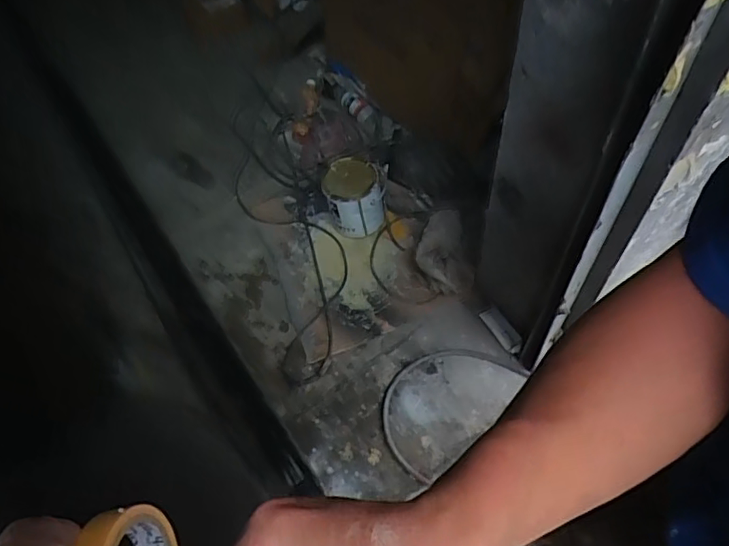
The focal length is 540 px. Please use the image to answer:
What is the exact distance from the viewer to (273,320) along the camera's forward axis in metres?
1.368

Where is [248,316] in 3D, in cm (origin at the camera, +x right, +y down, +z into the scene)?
(-29.2, 11.1, 137.1)

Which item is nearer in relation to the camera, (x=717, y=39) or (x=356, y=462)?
(x=717, y=39)

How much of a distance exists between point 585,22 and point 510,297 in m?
0.699

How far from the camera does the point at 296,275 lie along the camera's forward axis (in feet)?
4.711

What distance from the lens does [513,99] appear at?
879 mm

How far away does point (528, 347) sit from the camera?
120.7cm

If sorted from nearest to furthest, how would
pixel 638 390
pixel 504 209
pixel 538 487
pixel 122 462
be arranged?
pixel 538 487, pixel 638 390, pixel 122 462, pixel 504 209

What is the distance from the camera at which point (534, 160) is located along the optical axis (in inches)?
34.24

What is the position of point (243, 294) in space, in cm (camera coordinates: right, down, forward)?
(-31.4, 5.6, 141.6)

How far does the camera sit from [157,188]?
153.0 centimetres

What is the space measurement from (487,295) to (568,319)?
0.960 ft

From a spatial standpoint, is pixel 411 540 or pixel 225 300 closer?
pixel 411 540

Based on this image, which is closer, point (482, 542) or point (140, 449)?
point (482, 542)

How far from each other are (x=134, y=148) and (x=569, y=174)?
4.024ft

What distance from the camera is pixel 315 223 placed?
1.503 metres

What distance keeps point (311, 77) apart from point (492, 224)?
905mm

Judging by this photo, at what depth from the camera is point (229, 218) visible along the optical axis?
60.43 inches

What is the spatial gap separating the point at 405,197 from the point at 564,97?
0.740m

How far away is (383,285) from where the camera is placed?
1397mm

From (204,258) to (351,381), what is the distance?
529 millimetres

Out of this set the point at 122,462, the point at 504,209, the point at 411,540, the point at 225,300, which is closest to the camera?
the point at 411,540

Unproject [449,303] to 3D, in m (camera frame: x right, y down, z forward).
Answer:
(0.215, 0.076, 1.367)
